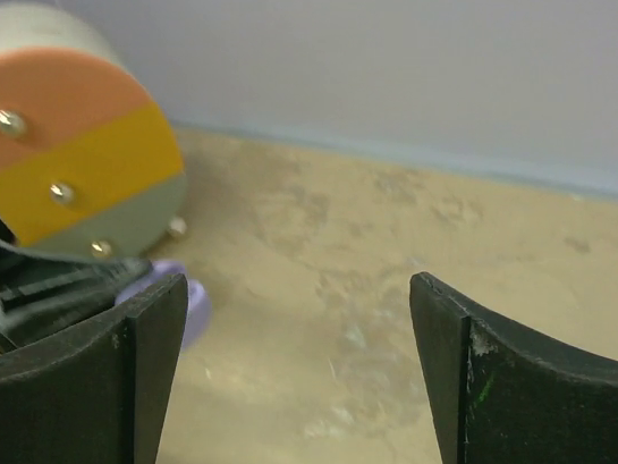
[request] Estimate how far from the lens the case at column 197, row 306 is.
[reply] About 0.264 metres.
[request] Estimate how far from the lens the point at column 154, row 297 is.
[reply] About 0.119 metres.
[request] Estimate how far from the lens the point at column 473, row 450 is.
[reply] About 0.097 metres.
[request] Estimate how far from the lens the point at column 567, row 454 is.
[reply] About 0.064 metres.
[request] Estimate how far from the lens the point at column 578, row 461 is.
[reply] About 0.063 metres.
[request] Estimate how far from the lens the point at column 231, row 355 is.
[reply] About 0.415 metres.
